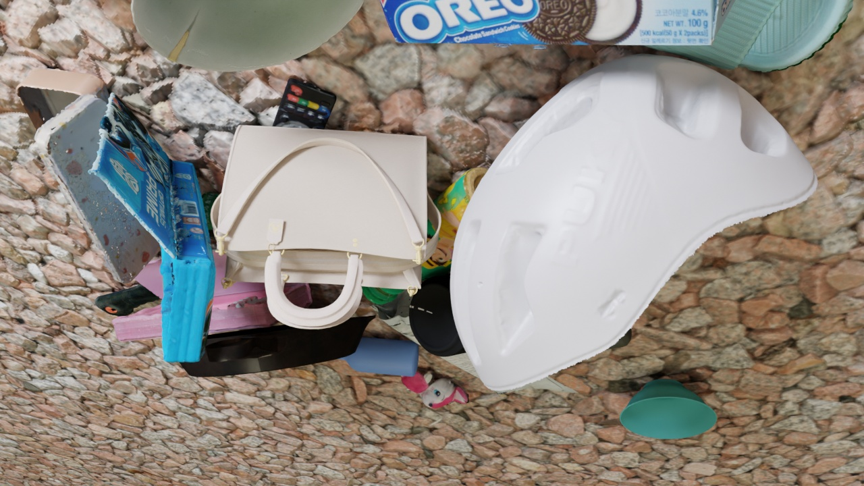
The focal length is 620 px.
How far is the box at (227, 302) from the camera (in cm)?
72.8
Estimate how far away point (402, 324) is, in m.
0.777
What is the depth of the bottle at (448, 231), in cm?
64.7
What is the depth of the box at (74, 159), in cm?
63.8
